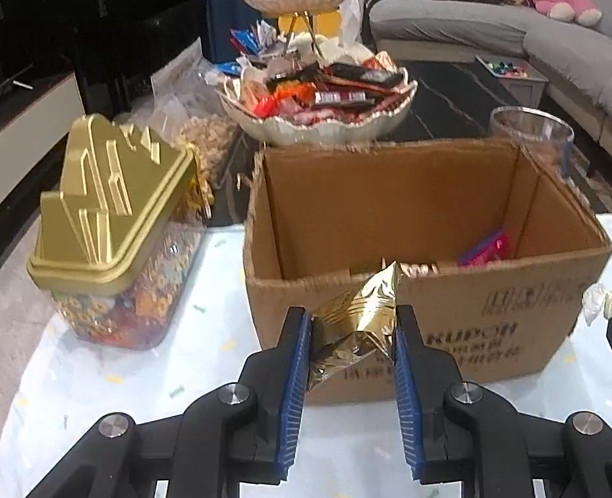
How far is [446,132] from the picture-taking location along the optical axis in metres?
0.653

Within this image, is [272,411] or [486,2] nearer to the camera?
[272,411]

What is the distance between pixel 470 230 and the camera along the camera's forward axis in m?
0.370

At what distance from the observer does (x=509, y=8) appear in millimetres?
1654

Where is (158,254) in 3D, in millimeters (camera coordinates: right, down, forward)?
(-139, 7, 360)

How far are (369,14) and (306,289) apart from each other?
215.1 centimetres

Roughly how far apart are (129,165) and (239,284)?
0.543 ft

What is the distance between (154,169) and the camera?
0.378m

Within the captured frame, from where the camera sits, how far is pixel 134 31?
1.610 metres

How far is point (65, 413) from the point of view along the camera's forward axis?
30.6 centimetres

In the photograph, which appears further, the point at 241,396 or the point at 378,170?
the point at 378,170

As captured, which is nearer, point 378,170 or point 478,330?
point 478,330

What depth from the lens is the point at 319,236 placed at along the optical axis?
37.2cm

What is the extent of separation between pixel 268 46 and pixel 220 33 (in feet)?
5.774

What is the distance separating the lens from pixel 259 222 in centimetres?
27.2

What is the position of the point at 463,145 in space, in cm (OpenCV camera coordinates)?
(13.3, -8.7, 31.4)

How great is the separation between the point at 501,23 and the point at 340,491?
197.2cm
